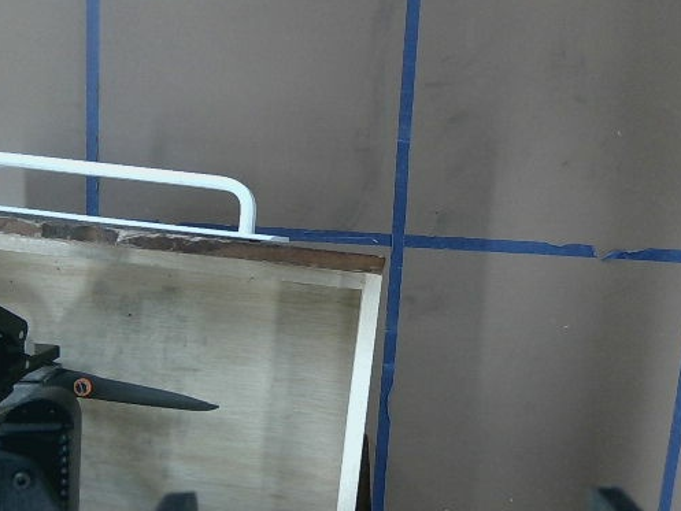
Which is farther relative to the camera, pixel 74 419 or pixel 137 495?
pixel 137 495

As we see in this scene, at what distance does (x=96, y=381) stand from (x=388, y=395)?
0.766ft

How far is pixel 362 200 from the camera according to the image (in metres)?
0.498

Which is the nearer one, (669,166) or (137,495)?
(137,495)

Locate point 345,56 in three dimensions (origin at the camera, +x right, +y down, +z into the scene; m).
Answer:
(0.004, -0.151, 0.484)

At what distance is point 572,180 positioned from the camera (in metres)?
0.489

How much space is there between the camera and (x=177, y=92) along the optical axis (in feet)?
1.619

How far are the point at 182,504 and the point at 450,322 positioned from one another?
39.3cm

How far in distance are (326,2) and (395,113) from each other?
0.318ft

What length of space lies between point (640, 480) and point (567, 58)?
13.65 inches

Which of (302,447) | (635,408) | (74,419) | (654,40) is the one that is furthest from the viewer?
(635,408)

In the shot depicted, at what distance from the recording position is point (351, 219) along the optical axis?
0.501 metres

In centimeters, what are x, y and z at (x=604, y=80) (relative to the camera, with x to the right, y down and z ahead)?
(19.9, -13.2, 47.7)

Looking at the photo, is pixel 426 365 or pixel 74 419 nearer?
pixel 74 419

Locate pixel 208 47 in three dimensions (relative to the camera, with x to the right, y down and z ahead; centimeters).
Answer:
(-10.1, -15.9, 48.8)

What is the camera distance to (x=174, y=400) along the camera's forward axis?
1.295ft

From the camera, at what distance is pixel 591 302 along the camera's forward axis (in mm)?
501

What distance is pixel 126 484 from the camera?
15.80 inches

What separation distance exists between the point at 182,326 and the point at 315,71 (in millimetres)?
221

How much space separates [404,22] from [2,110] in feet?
1.056

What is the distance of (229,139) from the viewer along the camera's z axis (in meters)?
0.497

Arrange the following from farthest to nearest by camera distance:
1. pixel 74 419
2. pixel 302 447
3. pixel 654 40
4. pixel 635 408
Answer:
pixel 635 408 > pixel 654 40 > pixel 302 447 > pixel 74 419

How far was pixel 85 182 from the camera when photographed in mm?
507
